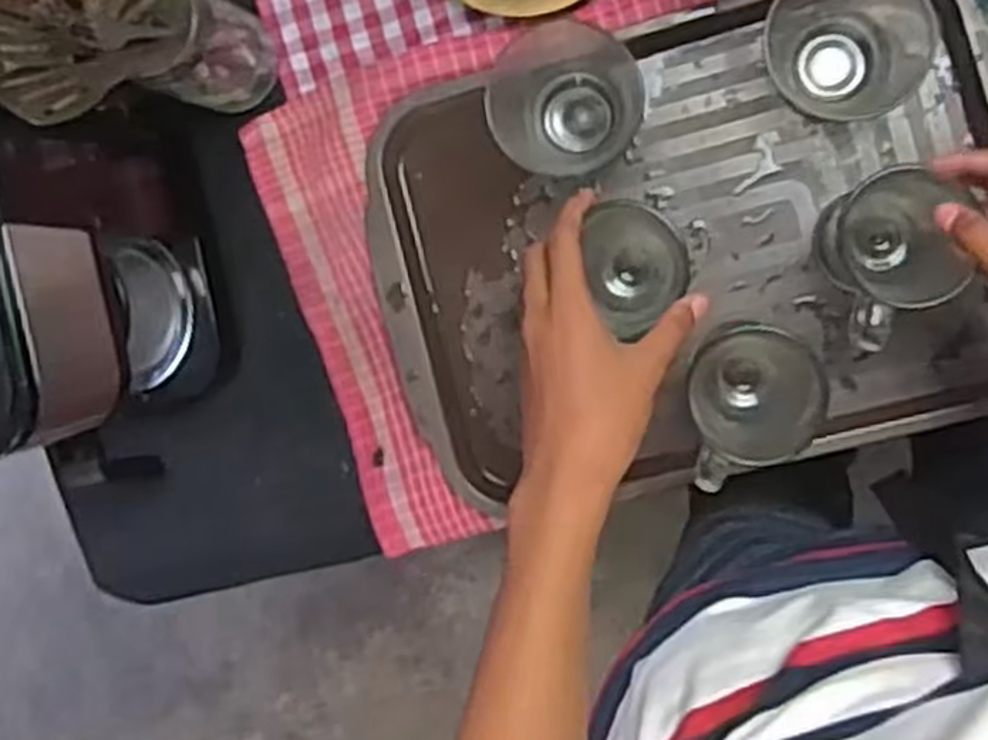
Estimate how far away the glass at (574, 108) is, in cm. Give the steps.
Edges: (483, 99), (645, 99)
Actual size ≈ 10.4 cm
Size in the image = 645 − 483 = 162 px
Focal length ≈ 1030 px
Distance from the camera = focal length × actual size ÷ size in the image = 1030 × 10.4 ÷ 162 = 66.1 cm
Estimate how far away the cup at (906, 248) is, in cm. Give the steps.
Edges: (835, 285), (972, 192)
Actual size ≈ 9.8 cm
Size in the image = √((972 − 835)² + (285 − 192)²) = 166 px
Distance from the camera = focal length × actual size ÷ size in the image = 1030 × 9.8 ÷ 166 = 60.8 cm
